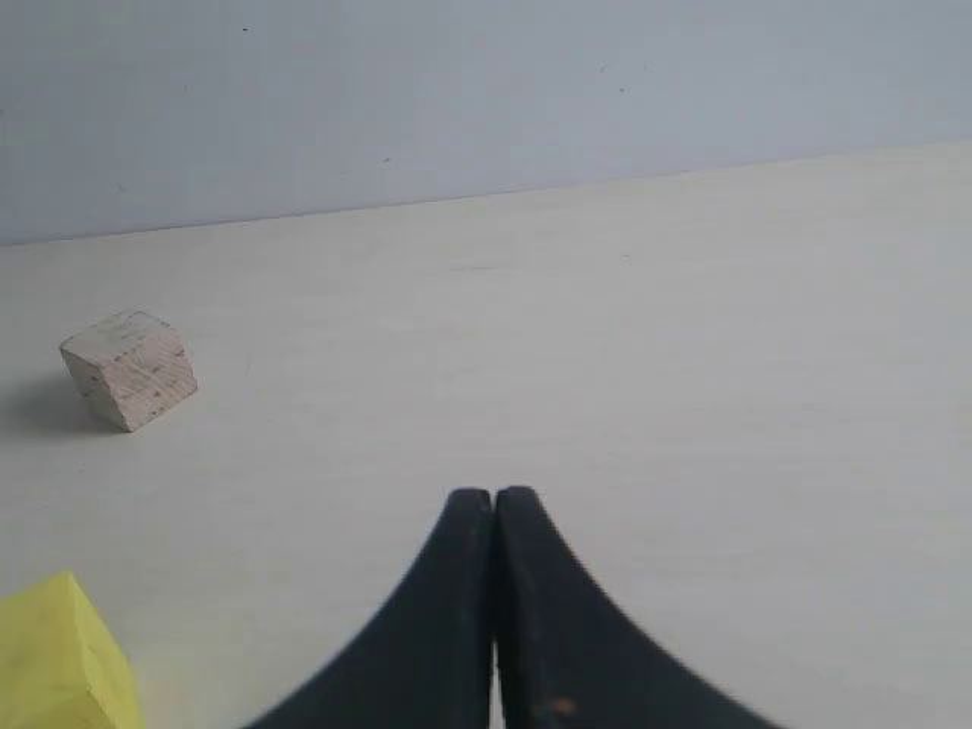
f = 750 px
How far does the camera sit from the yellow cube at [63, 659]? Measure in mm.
About 245 mm.
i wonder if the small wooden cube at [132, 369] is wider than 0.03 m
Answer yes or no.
Yes.
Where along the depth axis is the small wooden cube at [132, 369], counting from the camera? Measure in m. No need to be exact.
About 0.44 m.
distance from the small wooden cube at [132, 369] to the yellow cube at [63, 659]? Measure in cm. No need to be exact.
About 22 cm.
